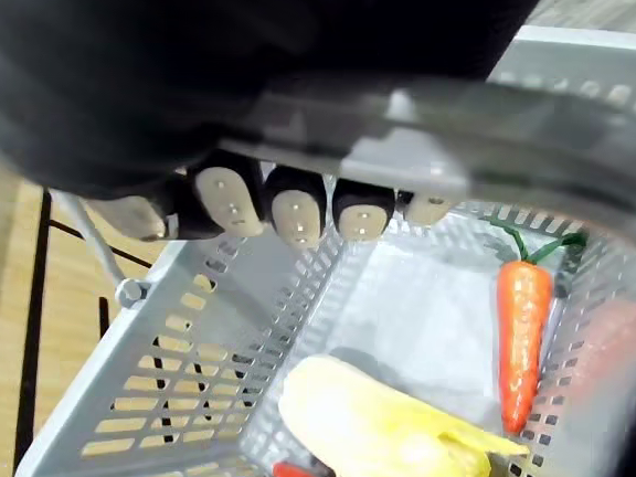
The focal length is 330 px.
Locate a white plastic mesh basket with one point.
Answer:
(176, 392)

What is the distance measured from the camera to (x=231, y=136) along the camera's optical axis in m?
0.066

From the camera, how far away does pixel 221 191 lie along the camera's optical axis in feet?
0.270

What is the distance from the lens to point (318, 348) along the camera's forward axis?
31.0cm

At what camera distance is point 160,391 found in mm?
208

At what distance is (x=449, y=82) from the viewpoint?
0.054 meters

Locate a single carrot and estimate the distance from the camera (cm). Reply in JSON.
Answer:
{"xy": [522, 326], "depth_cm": 26.1}

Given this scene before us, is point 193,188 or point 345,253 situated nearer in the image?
point 193,188

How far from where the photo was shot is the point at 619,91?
0.167 m

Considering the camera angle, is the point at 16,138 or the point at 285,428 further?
the point at 285,428

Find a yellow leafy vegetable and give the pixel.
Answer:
(384, 437)

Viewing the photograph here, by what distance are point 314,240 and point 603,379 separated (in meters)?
0.141

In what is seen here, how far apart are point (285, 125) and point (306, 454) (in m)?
0.284

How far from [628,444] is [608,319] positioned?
64mm

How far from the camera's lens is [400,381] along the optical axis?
295mm

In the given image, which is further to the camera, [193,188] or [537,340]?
[537,340]

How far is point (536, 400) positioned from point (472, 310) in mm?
91

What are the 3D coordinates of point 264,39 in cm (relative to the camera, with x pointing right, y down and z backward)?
(-0.8, -3.0, -5.1)

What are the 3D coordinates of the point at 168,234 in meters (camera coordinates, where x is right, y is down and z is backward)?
(-0.043, -0.001, -0.093)

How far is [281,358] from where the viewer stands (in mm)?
309
